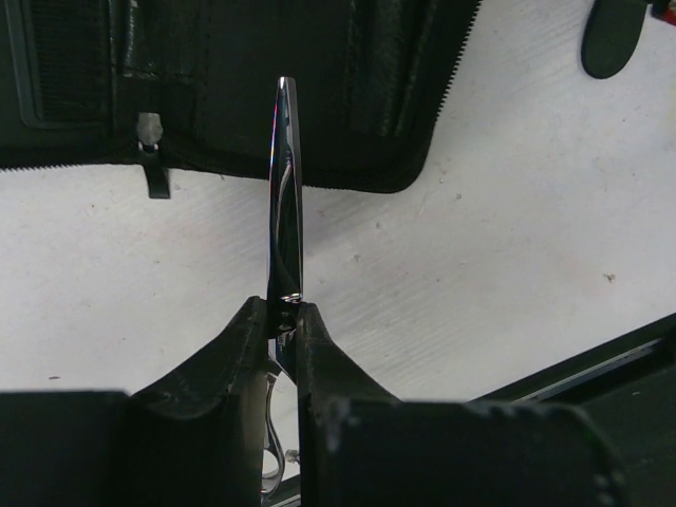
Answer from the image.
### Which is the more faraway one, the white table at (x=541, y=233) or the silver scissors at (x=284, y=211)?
Looks like the white table.

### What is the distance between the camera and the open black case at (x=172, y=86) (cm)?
Around 16.3 centimetres.

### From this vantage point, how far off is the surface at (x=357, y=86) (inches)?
About 7.0 inches.

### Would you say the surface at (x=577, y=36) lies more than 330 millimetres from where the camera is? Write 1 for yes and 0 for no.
0

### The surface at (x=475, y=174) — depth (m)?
I'd say 0.201 metres.

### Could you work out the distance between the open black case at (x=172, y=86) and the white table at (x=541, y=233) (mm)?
171 millimetres

